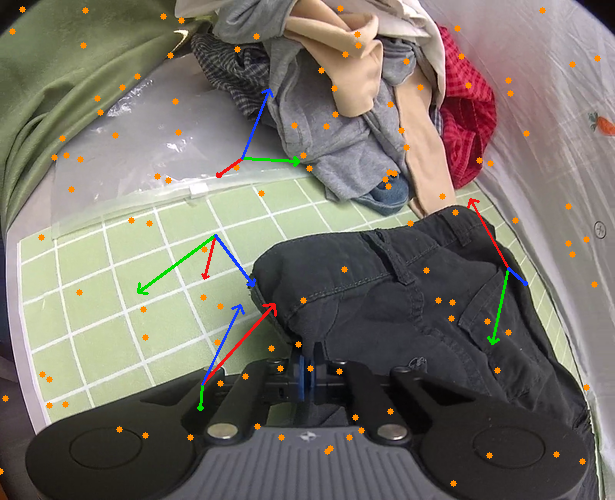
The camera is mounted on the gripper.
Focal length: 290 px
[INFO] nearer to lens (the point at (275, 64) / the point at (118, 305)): The point at (118, 305)
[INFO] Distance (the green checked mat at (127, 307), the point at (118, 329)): 0.6 inches
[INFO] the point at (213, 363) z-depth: 6.6 inches
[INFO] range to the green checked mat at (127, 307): 6.3 inches
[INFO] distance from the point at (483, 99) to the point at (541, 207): 8.5 inches
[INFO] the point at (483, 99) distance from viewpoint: 13.5 inches
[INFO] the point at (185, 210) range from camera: 8.1 inches
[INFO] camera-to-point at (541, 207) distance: 14.6 inches
